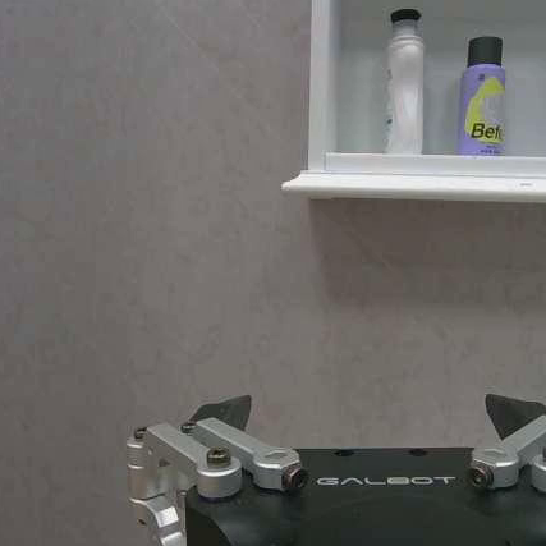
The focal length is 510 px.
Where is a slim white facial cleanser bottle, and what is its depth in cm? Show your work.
Location: (405, 51)
Opposite edges: (388, 81), (423, 82)
Apparent size = sqrt((423 - 388)^2 + (82 - 81)^2) = 35 px
True size: about 3.5 cm
Depth = focal length * true size / apparent size = 510 * 3.5 / 35 = 51.0 cm
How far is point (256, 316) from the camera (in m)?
0.626
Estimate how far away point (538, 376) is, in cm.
58.6
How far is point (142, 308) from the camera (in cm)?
64.7
